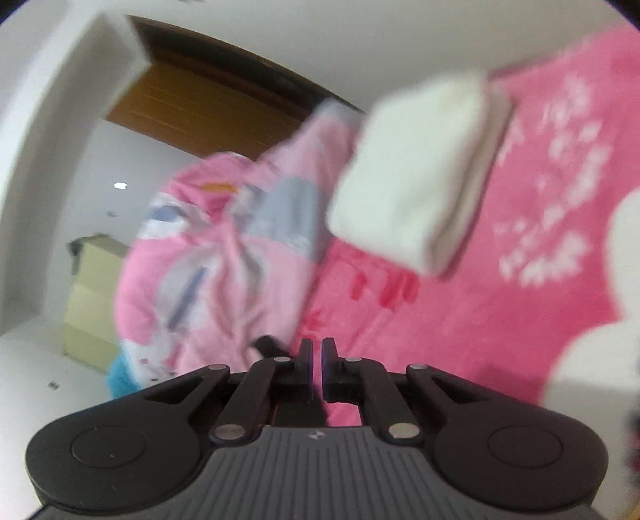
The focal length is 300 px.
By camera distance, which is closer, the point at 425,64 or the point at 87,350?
the point at 425,64

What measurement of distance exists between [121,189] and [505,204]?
2829mm

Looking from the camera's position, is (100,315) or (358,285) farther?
(100,315)

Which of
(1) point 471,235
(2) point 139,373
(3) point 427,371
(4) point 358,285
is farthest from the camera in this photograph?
(2) point 139,373

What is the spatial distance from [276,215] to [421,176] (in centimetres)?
38.7

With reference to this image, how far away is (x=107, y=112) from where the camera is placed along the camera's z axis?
169.8 centimetres

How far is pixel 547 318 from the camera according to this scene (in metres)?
0.153

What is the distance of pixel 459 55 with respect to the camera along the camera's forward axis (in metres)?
0.880

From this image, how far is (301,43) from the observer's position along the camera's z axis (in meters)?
1.256

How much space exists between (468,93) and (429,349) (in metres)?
0.245

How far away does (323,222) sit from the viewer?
0.557 meters

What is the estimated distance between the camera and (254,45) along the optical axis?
1406mm

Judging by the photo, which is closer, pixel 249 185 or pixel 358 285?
pixel 358 285

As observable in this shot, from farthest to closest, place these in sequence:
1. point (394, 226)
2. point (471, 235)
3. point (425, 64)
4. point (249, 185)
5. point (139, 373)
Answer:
point (425, 64), point (139, 373), point (249, 185), point (394, 226), point (471, 235)

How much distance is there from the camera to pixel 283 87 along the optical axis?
2.094 metres

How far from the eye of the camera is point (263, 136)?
7.406ft

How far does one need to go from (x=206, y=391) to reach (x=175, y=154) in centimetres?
270.7

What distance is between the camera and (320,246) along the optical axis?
1.806 ft

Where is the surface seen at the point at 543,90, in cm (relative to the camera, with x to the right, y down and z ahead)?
(22.2, -18.2, 18.7)

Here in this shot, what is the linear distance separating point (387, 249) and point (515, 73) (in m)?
0.267

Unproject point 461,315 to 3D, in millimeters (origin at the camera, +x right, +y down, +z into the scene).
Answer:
(120, 33, 228)

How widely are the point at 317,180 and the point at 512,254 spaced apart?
17.18 inches

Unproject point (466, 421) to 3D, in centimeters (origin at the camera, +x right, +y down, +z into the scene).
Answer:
(3.6, 3.6, 6.0)
